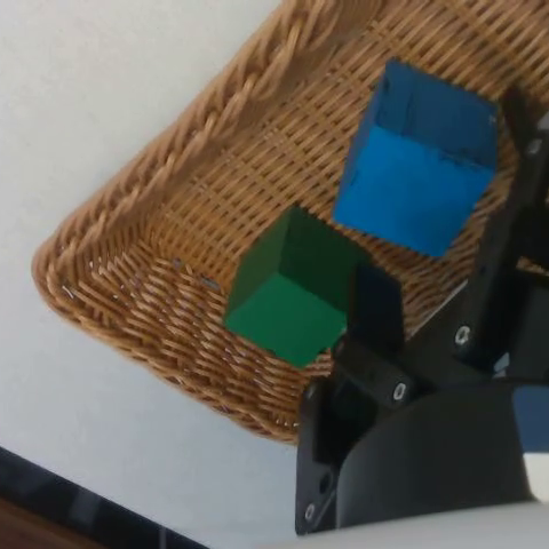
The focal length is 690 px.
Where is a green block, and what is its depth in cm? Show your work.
Position in the image: (288, 296)
Endpoints: (263, 348), (330, 227)
Apparent size = sqrt((330 - 263)**2 + (348 - 227)**2) = 138 px
Actual size ~ 7.0 cm
Depth = focal length * actual size / apparent size = 690 * 7.0 / 138 = 35.0 cm
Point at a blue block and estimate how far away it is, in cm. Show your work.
Position in the image: (421, 162)
Endpoints: (389, 240), (453, 85)
Apparent size = sqrt((453 - 389)**2 + (240 - 85)**2) = 168 px
Actual size ~ 6.9 cm
Depth = focal length * actual size / apparent size = 690 * 6.9 / 168 = 28.3 cm
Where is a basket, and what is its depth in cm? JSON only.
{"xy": [138, 265], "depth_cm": 37.5}
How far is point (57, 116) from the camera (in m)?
0.34
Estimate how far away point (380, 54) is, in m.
0.29
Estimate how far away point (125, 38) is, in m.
0.31
